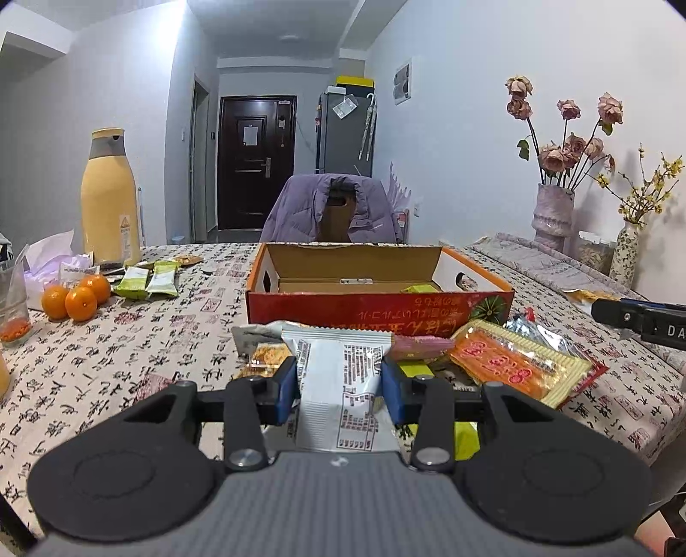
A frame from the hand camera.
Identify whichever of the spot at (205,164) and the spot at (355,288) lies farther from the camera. I think the spot at (205,164).
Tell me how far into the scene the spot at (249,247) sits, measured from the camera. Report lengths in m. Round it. That's 0.80 m.
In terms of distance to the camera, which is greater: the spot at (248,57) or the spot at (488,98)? I'd go with the spot at (248,57).
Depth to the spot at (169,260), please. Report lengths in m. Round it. Depth: 0.62 m.
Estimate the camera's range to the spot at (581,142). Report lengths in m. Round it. It's 0.62 m away.
